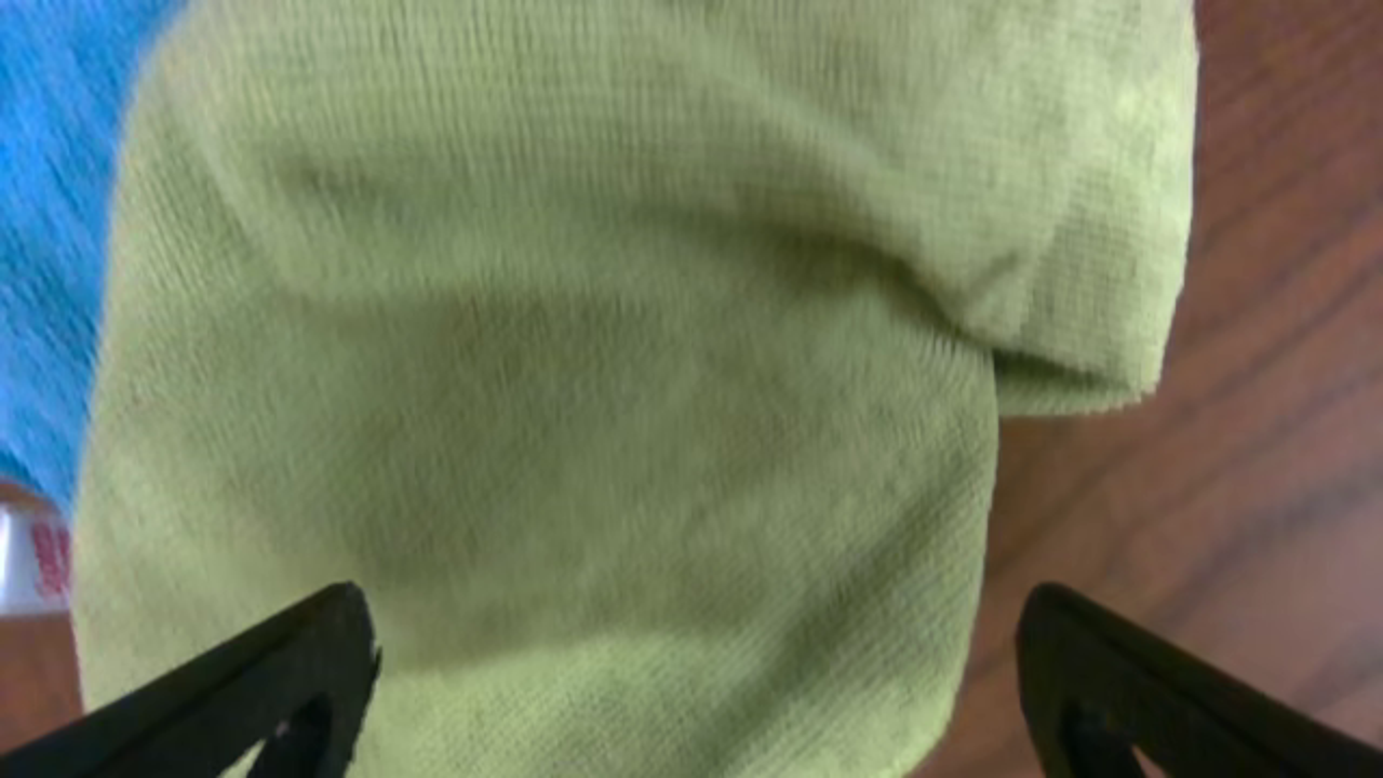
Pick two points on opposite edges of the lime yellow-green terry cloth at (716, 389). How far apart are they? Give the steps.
Physical size ≈ 16.3 cm
Edge pixels: (98, 389), (1148, 389)
Size in the image = 1148 - 98 = 1050 px
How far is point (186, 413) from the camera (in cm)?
10.0
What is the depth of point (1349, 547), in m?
0.131
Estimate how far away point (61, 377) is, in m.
0.106
